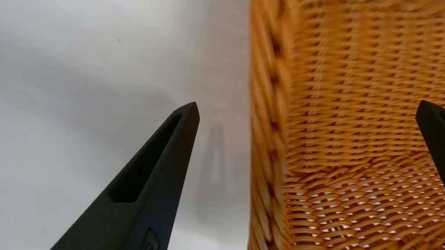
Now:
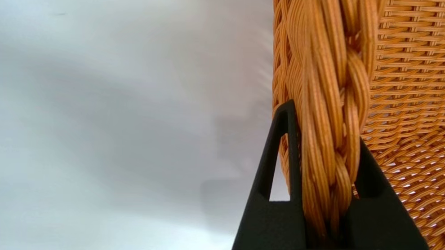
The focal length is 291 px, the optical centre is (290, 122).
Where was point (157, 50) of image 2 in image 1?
[197, 75]
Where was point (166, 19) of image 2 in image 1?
[208, 50]
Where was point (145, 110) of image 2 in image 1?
hidden
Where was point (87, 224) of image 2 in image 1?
hidden
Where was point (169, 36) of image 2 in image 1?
[209, 63]
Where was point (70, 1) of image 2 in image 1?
[137, 33]
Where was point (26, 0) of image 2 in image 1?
[106, 32]
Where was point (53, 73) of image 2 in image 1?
[116, 89]
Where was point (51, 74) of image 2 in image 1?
[114, 90]
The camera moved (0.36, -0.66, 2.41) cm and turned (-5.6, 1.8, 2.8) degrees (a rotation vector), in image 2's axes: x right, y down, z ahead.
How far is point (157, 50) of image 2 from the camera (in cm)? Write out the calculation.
Same point in image 1: (197, 75)
Lens distortion: small
Corrected for the turn = (197, 75) rotated by (5.6, -1.8, -2.8) degrees = (182, 50)
Shift in x = 182 - 157 = 25 px
Pixels from centre = 182 - 290 = -108 px
Depth = (focal length * move right - pixels from centre * move ahead) / shift = (291 * 0.36 - (-108) * 2.41) / 25 = (104.76 - (-260.28)) / 25 = 365.04 / 25 = 14.6 cm
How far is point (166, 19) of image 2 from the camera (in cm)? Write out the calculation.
Same point in image 1: (208, 50)
Lens distortion: small
Corrected for the turn = (208, 50) rotated by (5.6, -1.8, -2.8) degrees = (191, 23)
Shift in x = 191 - 166 = 25 px
Pixels from centre = 191 - 290 = -99 px
Depth = (focal length * move right - pixels from centre * move ahead) / shift = (291 * 0.36 - (-99) * 2.41) / 25 = (104.76 - (-238.59)) / 25 = 343.35 / 25 = 13.7 cm
